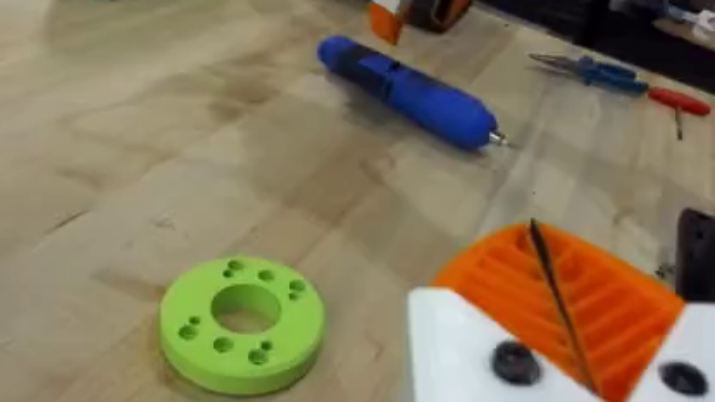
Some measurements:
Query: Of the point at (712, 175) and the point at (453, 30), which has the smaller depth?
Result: The point at (712, 175).
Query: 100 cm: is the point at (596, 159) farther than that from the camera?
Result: No.
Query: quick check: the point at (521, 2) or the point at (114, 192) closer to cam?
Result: The point at (114, 192).
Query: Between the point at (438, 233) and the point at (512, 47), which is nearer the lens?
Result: The point at (438, 233).
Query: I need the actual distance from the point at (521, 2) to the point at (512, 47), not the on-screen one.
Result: Approx. 73.7 cm.
